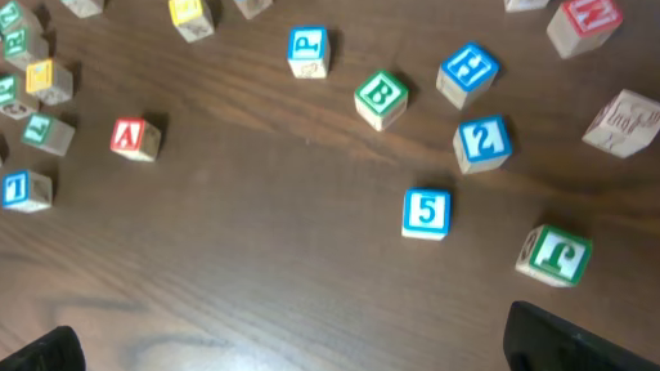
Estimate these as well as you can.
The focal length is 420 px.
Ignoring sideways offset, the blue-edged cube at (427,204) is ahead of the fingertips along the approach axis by 19.0 cm.
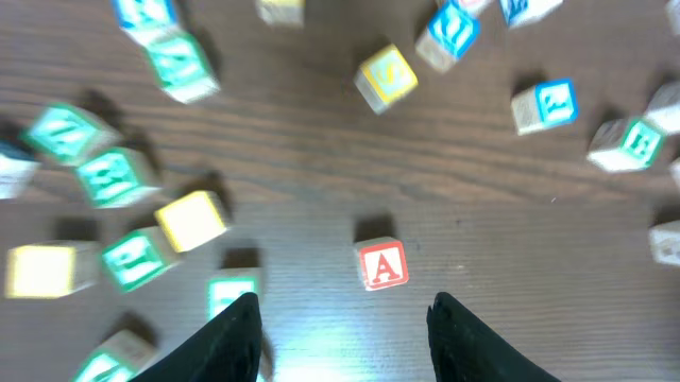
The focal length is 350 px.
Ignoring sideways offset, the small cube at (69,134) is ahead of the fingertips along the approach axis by 13.2 cm.
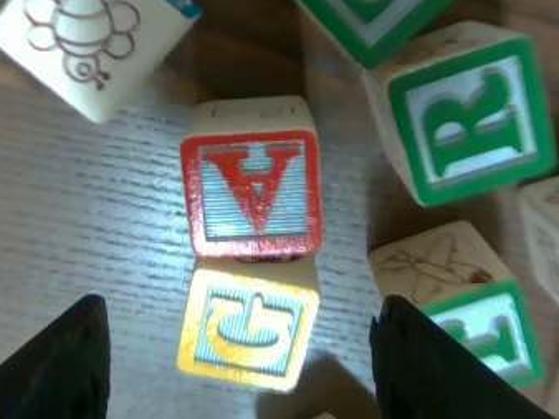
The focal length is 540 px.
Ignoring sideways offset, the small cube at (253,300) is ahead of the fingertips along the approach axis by 2.4 cm.
